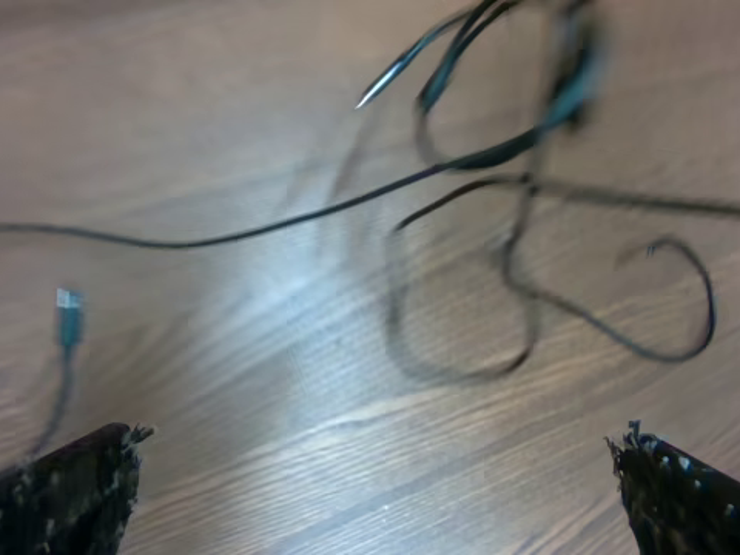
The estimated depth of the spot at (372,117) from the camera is 18 in.
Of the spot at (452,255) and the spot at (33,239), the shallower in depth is the spot at (33,239).
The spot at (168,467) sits 15 in from the camera.
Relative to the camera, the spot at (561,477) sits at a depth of 18 in.
